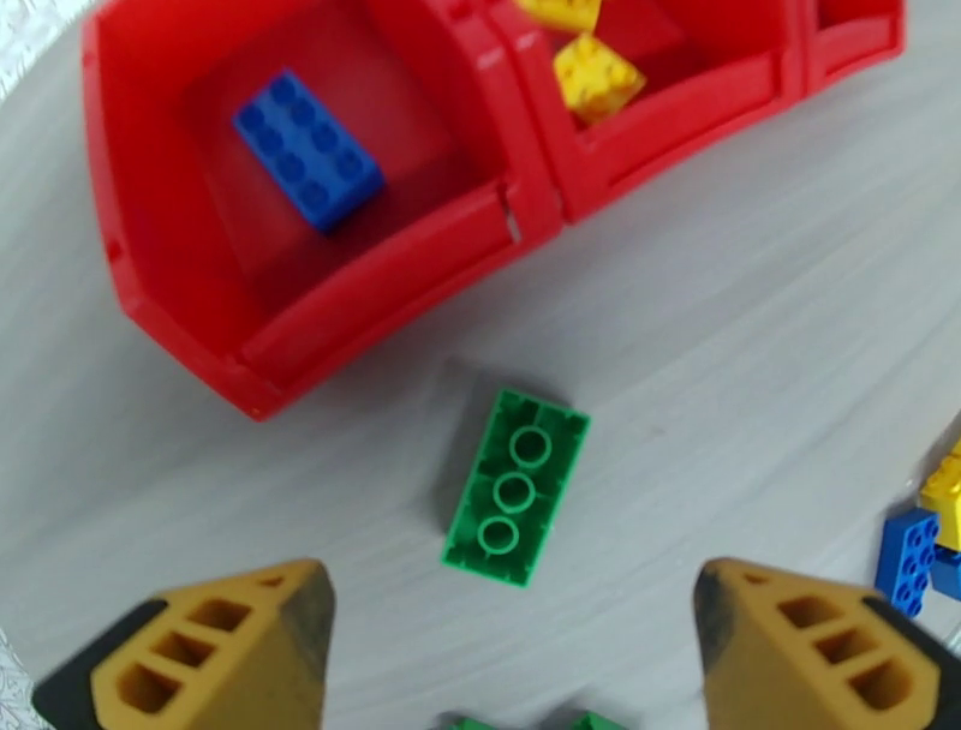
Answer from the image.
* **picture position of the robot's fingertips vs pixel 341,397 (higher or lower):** Lower
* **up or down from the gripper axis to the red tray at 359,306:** Up
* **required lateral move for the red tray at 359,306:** Left
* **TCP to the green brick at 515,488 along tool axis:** 7 cm
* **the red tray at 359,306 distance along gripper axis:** 8 cm
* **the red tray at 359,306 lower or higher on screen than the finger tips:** Higher
